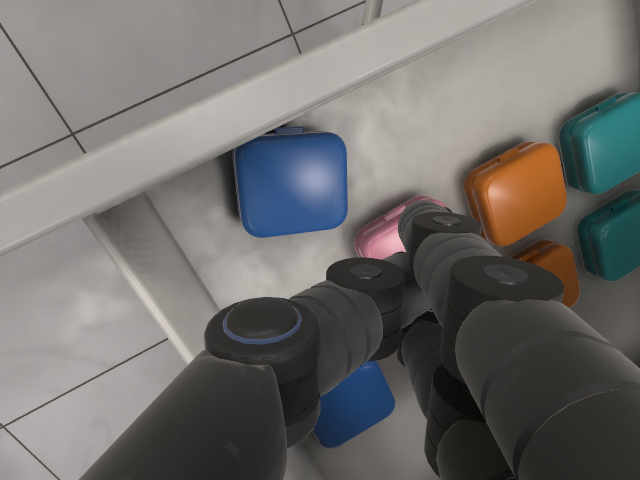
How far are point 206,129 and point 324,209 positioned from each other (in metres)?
0.17

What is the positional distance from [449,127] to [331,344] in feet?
0.92

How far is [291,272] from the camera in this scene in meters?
0.33

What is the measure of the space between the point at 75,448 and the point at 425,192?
98.0 centimetres

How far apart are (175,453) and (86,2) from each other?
0.83 metres

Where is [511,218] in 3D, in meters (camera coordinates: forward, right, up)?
(0.340, 0.161, 0.018)

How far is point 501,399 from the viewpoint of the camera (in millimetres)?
65

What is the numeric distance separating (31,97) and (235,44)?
1.182ft

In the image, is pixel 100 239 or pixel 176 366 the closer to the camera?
pixel 100 239

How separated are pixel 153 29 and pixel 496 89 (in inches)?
24.63

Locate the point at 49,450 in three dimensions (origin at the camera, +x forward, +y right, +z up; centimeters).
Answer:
(88.3, -59.0, -45.9)

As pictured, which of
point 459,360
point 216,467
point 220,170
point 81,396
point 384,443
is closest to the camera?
point 216,467

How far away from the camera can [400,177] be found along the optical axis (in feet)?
1.09

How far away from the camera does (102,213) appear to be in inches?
7.10

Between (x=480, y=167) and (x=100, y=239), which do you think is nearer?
(x=100, y=239)

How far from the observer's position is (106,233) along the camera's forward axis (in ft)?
0.57

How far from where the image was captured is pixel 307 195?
28.3 centimetres

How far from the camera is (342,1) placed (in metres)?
0.78

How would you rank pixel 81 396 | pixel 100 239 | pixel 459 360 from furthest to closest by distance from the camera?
pixel 81 396, pixel 100 239, pixel 459 360

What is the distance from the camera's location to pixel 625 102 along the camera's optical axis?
34.1 centimetres

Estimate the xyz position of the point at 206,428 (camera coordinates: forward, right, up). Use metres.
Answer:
(0.065, -0.018, -0.030)

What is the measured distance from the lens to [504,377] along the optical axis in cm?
6.6

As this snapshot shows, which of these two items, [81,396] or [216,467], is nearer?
[216,467]
